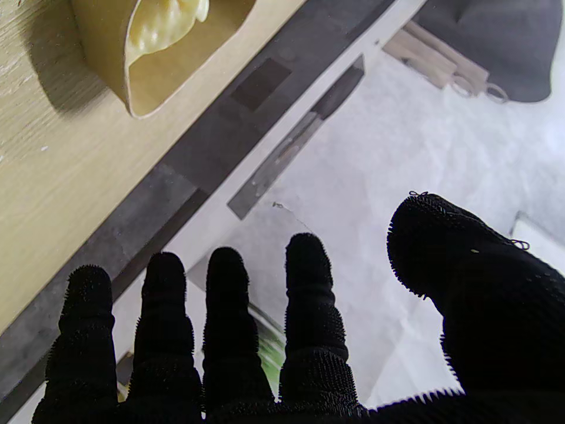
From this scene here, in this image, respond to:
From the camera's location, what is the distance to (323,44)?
625mm

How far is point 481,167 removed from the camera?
0.64 m

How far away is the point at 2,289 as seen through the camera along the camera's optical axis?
0.29m

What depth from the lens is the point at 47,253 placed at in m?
0.33

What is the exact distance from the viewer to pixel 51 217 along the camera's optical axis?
0.29 m

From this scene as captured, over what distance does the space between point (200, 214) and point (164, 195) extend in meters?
0.06

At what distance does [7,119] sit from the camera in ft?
0.56

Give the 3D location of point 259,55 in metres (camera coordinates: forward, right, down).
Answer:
(0.572, -0.042, -0.279)

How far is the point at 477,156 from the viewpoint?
0.65m

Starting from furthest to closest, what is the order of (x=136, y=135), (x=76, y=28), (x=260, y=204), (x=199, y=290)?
(x=260, y=204) → (x=199, y=290) → (x=136, y=135) → (x=76, y=28)

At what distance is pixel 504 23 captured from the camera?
0.78 meters

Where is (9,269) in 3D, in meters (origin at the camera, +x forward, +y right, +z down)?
(0.277, -0.260, 0.055)

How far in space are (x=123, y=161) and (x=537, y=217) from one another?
71.1 centimetres

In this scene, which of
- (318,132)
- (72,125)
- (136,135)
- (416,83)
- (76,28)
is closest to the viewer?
(76,28)

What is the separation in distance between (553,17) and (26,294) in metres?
1.13

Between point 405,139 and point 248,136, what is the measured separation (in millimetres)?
291

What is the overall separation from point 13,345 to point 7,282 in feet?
0.40

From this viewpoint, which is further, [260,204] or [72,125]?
[260,204]

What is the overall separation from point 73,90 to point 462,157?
638 mm

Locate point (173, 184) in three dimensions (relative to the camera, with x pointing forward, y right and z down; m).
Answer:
(0.461, -0.161, -0.040)

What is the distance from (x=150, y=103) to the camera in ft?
0.77

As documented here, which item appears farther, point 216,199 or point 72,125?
point 216,199

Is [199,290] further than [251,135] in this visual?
No
